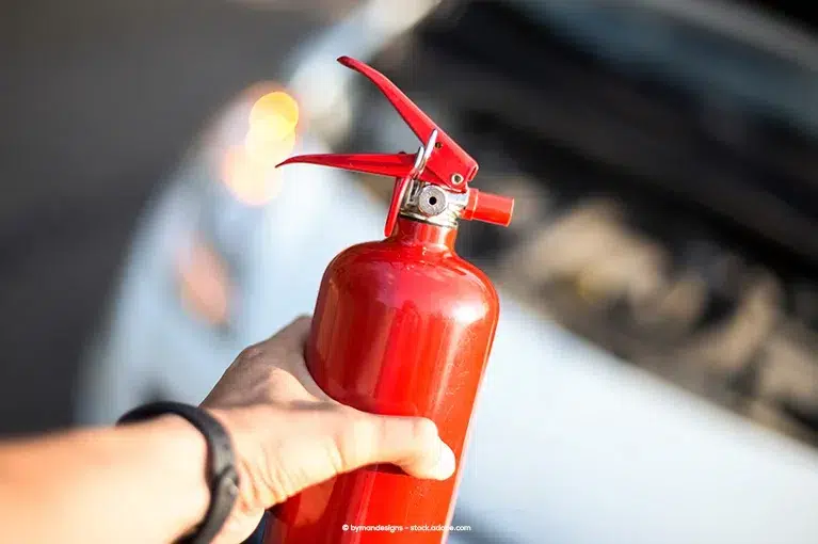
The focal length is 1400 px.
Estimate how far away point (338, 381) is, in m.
0.641
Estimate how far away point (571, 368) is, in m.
0.833
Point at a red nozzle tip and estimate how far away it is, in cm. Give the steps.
Pixel: (488, 208)
Edges: (467, 204), (513, 212)
Apparent size = sqrt((513 - 467)**2 + (212 - 204)**2) = 47 px
Real size ~ 2.2 cm
Depth = focal length * real size / apparent size = 1400 * 2.2 / 47 = 65.5 cm
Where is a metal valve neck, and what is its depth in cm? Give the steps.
Pixel: (432, 204)
Edges: (403, 198), (462, 210)
Apparent size = sqrt((462 - 403)**2 + (210 - 198)**2) = 60 px
Real size ~ 2.8 cm
Depth = focal length * real size / apparent size = 1400 * 2.8 / 60 = 65.3 cm
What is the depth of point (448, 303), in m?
0.634
